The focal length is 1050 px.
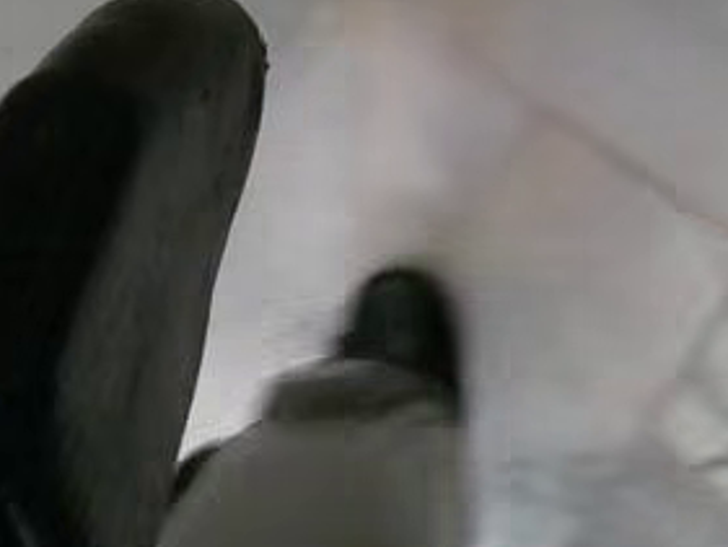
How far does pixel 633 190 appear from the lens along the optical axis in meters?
0.621

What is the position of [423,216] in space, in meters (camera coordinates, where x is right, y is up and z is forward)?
(0.037, 0.035, 0.637)

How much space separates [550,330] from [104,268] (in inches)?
23.38

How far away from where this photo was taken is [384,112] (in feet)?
2.059

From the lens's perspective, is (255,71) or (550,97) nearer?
(255,71)

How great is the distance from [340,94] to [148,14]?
0.547 m

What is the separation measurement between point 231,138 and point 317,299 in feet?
1.824

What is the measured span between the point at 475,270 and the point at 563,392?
0.309 ft

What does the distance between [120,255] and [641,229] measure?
1.931ft

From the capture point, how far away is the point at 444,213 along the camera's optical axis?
2.086 ft

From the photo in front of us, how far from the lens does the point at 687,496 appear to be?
0.653 m

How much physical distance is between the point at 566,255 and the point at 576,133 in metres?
0.075

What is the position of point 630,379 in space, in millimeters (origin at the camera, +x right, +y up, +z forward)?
(166, -66, 643)

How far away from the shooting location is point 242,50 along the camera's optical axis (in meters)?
0.100

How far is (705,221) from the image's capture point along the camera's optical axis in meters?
0.620

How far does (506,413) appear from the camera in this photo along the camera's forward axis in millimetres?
656

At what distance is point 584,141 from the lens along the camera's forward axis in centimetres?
61.9

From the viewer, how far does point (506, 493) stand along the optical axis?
666mm

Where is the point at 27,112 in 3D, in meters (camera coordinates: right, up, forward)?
(-0.022, 0.011, 0.072)
